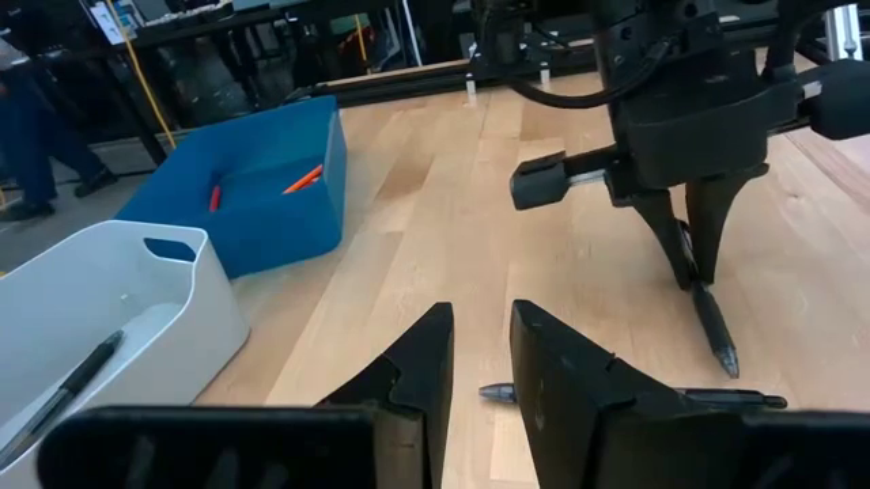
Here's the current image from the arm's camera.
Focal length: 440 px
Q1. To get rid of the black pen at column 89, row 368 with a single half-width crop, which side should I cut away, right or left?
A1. Left.

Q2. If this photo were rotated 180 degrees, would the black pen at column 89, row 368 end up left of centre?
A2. No.

